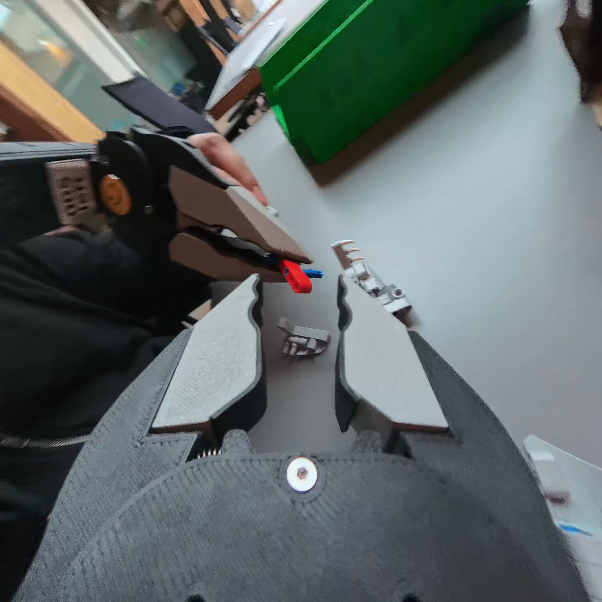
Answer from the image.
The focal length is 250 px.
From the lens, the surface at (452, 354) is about 0.146 m away.
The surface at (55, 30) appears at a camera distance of 2.920 m.
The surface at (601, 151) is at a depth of 0.156 m.
